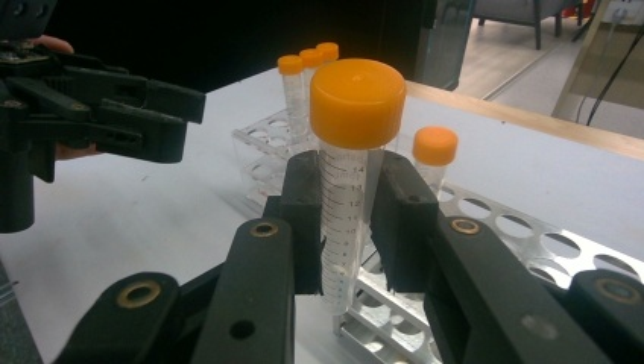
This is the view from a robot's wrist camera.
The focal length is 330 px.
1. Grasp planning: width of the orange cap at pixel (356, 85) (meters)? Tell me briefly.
About 0.018 m, judging by the image.
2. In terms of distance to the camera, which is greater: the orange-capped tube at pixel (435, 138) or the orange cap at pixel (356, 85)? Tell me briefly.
My answer is the orange-capped tube.
